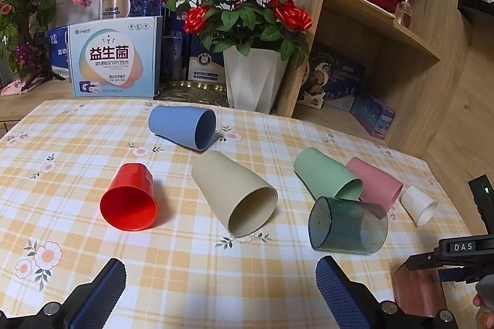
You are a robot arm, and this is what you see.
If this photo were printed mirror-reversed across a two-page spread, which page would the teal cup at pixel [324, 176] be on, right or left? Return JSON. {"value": "left"}
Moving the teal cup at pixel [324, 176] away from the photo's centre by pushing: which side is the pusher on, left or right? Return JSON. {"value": "left"}
